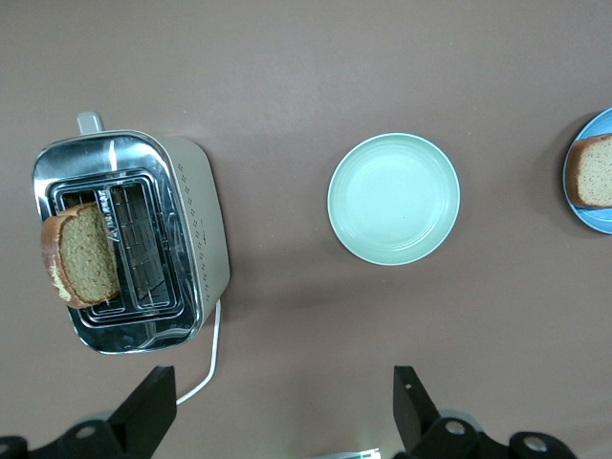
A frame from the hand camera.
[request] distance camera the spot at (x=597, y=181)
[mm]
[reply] 532 millimeters
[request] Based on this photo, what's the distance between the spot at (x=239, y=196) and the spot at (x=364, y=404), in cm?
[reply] 41.9 centimeters
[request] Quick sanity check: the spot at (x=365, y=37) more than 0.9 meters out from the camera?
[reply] no
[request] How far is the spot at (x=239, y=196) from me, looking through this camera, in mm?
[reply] 572 millimeters
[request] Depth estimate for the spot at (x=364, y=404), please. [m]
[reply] 0.647 meters
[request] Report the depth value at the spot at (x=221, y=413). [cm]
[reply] 64.8 centimeters
